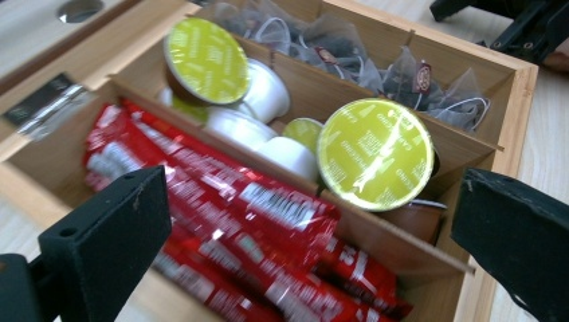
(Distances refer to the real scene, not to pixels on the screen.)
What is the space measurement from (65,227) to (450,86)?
22.8 centimetres

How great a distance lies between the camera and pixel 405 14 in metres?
0.333

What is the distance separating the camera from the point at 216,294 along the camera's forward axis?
4.59 inches

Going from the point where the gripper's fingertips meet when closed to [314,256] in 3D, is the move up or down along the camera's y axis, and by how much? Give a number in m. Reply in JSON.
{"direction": "down", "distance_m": 0.035}

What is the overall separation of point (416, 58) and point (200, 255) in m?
0.192

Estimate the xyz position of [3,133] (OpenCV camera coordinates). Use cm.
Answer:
(-14.4, -1.4, 14.8)

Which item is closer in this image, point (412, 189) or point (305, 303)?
point (305, 303)

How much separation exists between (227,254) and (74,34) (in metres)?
0.154

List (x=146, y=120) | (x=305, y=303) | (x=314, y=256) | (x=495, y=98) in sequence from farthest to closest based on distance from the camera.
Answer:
(x=495, y=98), (x=146, y=120), (x=314, y=256), (x=305, y=303)

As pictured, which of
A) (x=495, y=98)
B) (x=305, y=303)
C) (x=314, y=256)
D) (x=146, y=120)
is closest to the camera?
(x=305, y=303)

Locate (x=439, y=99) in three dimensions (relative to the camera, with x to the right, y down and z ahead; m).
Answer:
(0.110, -0.044, 0.206)

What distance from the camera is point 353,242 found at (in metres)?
0.158

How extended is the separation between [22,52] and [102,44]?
0.636 ft

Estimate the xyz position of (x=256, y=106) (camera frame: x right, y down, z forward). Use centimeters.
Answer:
(-1.8, -3.7, 19.5)

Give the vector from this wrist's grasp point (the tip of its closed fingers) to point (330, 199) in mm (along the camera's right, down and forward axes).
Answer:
(12, 10, 22)

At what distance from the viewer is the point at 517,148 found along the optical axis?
0.150 metres

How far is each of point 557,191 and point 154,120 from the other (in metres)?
0.295

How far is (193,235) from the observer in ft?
0.425

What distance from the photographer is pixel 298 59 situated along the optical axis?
182 mm

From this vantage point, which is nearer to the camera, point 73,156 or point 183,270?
point 183,270

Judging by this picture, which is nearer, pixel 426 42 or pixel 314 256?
pixel 314 256

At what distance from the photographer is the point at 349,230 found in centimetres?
14.9

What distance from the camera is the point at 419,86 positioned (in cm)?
20.0

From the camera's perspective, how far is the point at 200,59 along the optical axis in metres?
0.163

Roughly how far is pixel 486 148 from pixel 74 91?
230mm

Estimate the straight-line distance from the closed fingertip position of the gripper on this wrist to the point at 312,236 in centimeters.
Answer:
3.2

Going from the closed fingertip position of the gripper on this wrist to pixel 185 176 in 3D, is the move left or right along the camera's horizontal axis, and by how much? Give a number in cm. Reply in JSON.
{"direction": "left", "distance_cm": 5.5}
